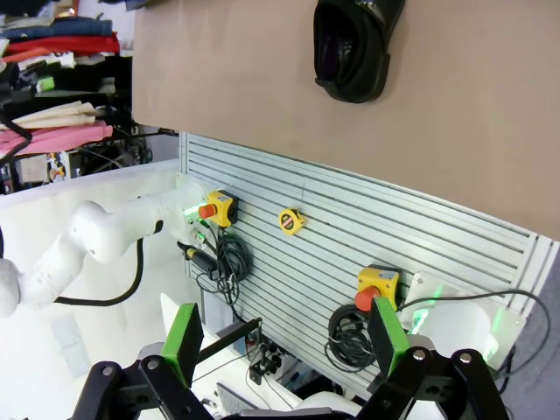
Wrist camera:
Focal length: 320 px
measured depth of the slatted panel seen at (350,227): 65.5 cm
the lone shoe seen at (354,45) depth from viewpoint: 33.4 cm
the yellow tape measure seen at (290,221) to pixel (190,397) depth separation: 65.4 cm
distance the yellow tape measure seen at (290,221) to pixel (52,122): 154.0 cm
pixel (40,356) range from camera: 161.6 cm
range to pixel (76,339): 182.4 cm
